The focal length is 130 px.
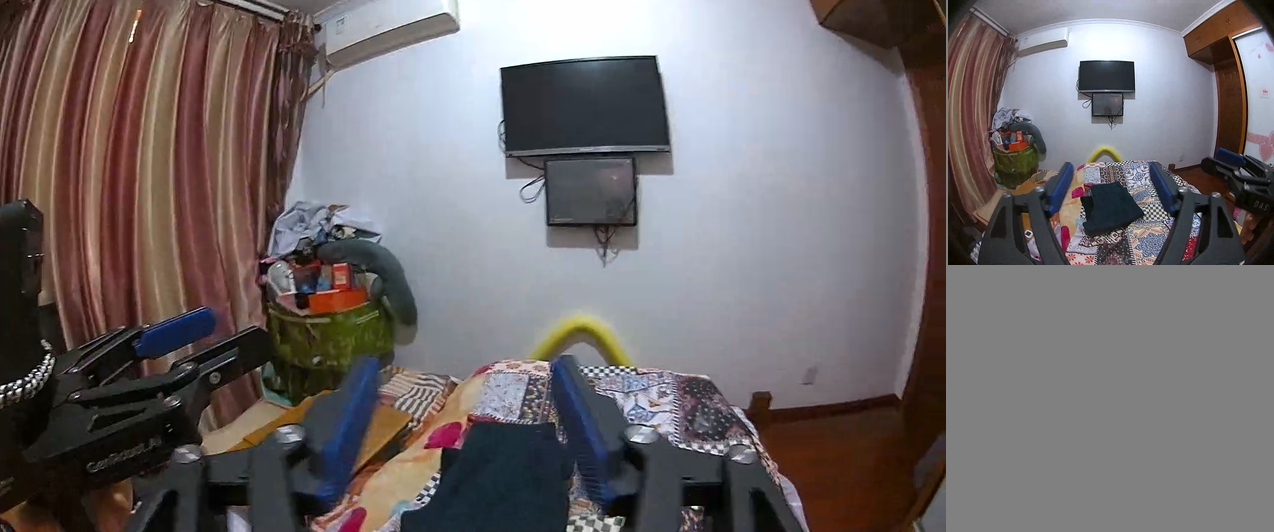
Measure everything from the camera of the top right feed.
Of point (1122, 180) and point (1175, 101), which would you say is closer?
point (1122, 180)

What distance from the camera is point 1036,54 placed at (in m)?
1.376

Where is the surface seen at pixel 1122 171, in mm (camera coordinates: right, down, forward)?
(81, 299, 914)

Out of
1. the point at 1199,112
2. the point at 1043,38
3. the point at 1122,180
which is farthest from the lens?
the point at 1199,112

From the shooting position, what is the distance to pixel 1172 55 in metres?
1.560

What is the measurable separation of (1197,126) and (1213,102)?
0.658m

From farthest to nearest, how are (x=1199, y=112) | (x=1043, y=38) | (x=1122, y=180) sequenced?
(x=1199, y=112)
(x=1043, y=38)
(x=1122, y=180)

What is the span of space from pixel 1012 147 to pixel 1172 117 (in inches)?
85.26

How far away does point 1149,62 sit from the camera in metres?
1.552

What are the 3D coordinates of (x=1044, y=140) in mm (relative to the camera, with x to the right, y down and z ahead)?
(-929, 117, 1576)

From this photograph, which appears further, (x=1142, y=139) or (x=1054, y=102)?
(x=1142, y=139)

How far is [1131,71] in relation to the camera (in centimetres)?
148.7

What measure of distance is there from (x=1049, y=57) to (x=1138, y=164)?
179.8cm

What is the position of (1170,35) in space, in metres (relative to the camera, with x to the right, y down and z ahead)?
(1.010, -1.656, 1.502)

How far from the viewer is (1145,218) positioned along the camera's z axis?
43.8 cm

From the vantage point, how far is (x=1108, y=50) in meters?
1.478

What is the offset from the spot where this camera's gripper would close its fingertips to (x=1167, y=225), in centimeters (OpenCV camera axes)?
(23.9, 36.5, 25.6)

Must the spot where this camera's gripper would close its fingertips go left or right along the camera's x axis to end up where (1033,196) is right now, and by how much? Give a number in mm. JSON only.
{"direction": "left", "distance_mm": 62}

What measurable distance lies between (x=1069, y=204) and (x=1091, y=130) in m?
1.110

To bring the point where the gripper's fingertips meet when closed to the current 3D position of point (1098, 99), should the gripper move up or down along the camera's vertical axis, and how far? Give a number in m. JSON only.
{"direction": "up", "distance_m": 0.436}

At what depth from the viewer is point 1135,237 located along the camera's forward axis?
0.326m

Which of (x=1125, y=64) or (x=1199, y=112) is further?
(x=1199, y=112)

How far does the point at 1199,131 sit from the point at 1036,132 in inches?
99.19

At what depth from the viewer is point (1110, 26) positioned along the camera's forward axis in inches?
55.56

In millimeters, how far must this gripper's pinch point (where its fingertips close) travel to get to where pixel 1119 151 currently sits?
1594

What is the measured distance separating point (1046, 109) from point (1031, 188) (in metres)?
1.135

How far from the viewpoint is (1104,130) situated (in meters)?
1.641
